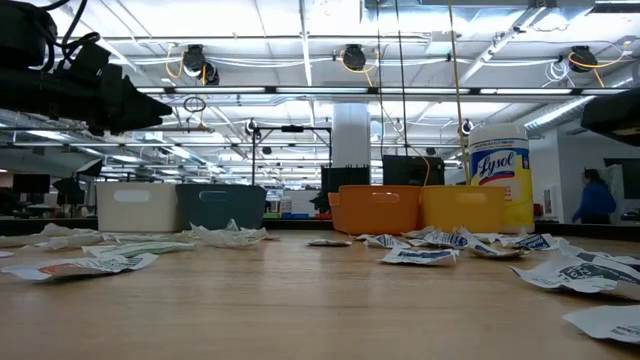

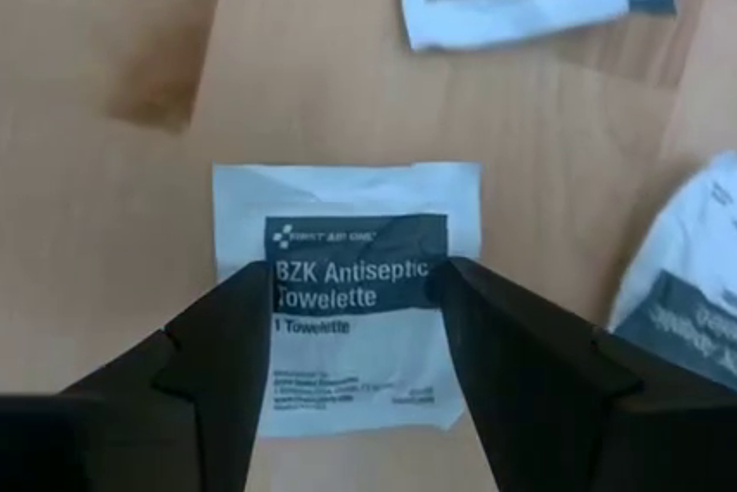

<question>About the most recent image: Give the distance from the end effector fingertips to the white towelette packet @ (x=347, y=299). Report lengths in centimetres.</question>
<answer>Distance is 0.4 centimetres.</answer>
